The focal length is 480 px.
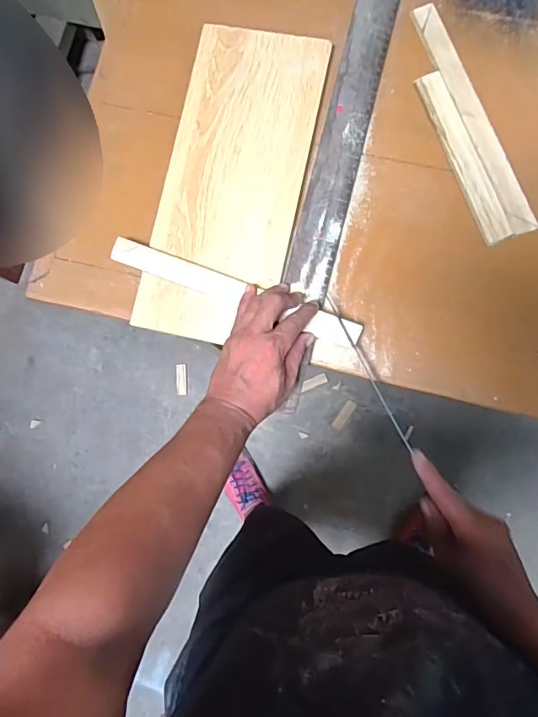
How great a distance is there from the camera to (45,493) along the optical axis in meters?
1.38

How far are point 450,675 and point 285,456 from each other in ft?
3.47

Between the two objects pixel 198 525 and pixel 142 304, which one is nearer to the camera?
pixel 198 525

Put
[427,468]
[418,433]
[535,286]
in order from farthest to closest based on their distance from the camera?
1. [418,433]
2. [535,286]
3. [427,468]

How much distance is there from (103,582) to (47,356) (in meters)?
1.26

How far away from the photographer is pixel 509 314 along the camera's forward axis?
1.700ft

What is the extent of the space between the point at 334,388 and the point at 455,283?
2.612ft

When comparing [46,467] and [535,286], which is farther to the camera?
[46,467]

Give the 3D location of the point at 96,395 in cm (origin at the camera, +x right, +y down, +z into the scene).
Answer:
(-49.2, 10.5, 136.2)

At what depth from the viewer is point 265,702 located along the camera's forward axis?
0.789 feet

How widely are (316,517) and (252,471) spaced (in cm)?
21.6

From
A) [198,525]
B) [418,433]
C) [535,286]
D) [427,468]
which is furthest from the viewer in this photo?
[418,433]

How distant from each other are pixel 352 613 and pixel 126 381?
1158 mm

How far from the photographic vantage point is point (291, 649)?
284 mm

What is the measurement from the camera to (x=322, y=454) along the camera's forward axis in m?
1.30

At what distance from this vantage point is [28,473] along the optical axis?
1.38 meters

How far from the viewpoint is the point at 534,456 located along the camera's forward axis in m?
1.25

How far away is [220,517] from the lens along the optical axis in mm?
1270

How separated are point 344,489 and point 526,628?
0.90 meters

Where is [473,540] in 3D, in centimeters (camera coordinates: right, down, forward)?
(18.4, 16.4, 43.0)

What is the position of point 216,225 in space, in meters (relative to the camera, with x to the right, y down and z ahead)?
(-0.060, -0.152, 0.548)

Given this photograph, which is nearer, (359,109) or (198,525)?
(198,525)

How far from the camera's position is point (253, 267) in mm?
535
